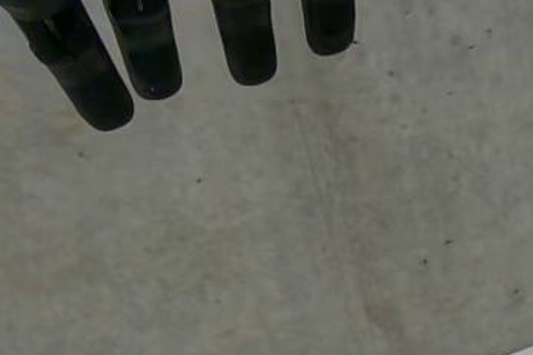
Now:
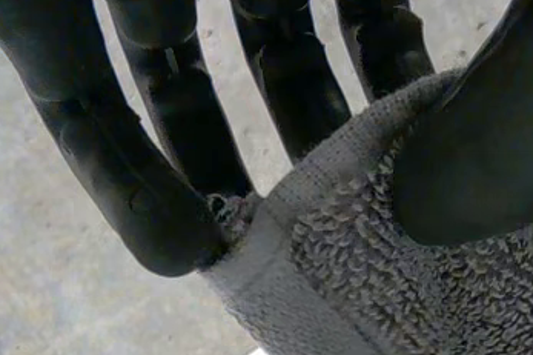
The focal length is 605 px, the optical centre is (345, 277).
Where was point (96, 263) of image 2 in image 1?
out of view
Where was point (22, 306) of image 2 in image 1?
out of view
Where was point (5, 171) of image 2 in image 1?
out of view
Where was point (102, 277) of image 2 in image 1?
out of view
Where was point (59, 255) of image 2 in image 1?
out of view
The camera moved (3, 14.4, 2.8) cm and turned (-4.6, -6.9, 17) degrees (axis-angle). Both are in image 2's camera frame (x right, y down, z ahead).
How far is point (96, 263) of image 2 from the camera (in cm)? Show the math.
In image 1: out of view, so can't triangulate
Depth ~ 65.4 cm
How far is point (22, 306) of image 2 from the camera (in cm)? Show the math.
In image 1: out of view, so can't triangulate
Depth ~ 64.7 cm
